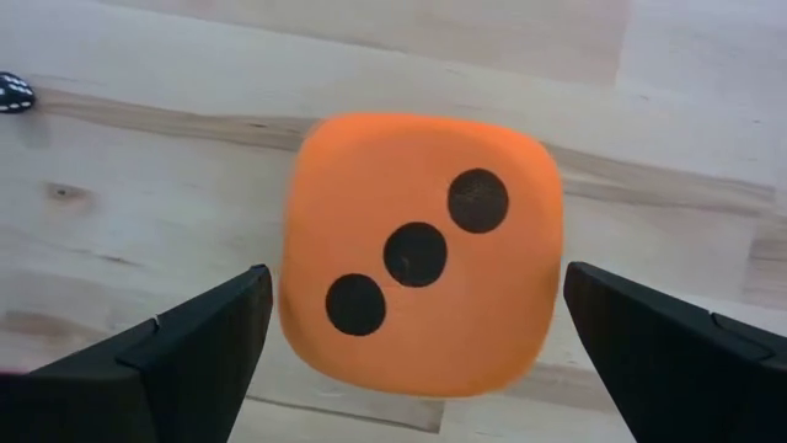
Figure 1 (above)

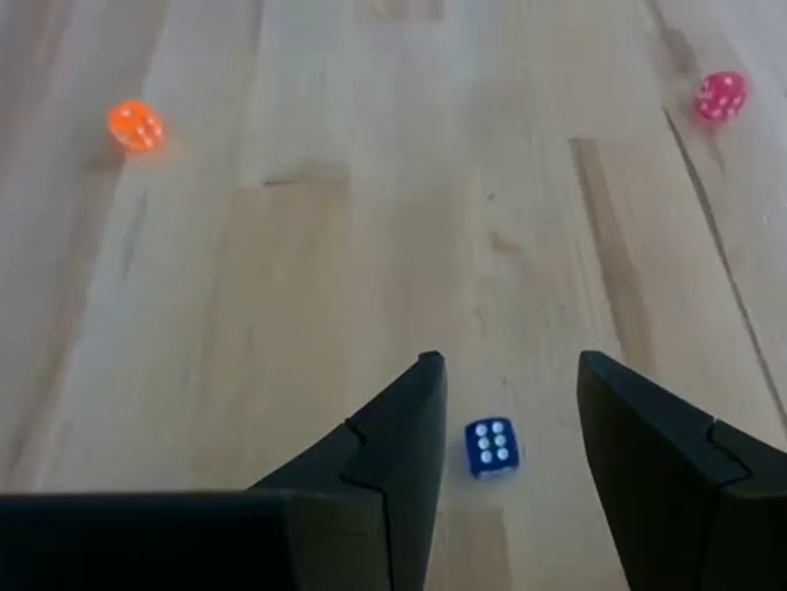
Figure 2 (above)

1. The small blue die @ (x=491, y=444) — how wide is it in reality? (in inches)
0.6 inches
